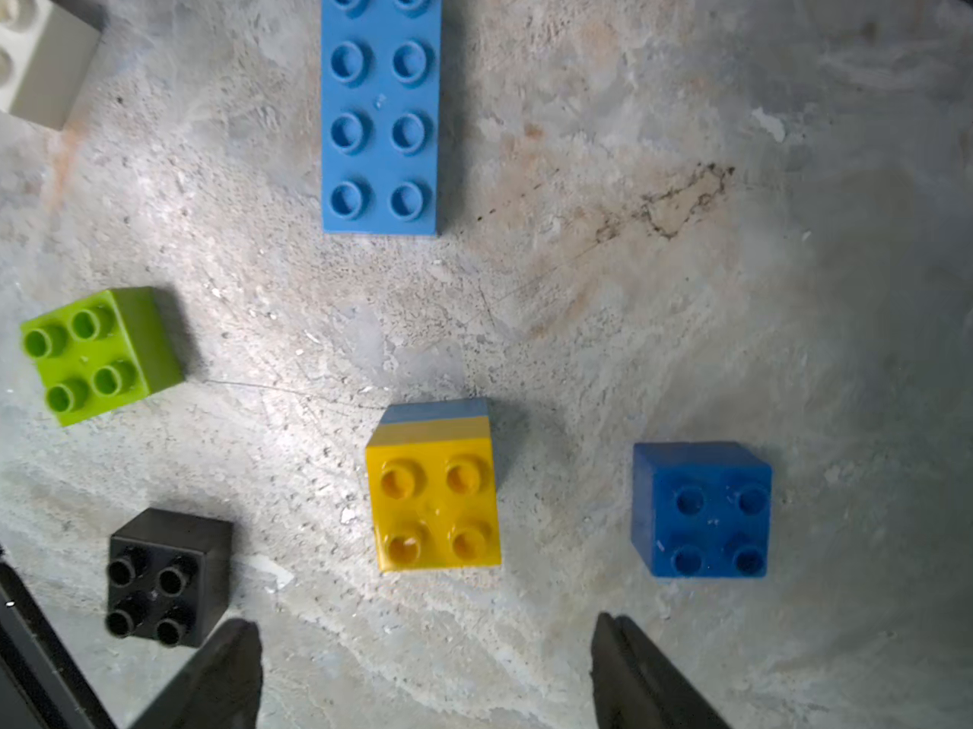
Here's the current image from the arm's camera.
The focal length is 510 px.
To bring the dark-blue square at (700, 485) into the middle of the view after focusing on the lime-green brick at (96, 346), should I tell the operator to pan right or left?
right
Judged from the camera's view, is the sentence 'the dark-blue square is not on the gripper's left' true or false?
true
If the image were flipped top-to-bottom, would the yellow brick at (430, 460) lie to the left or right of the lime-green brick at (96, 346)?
right
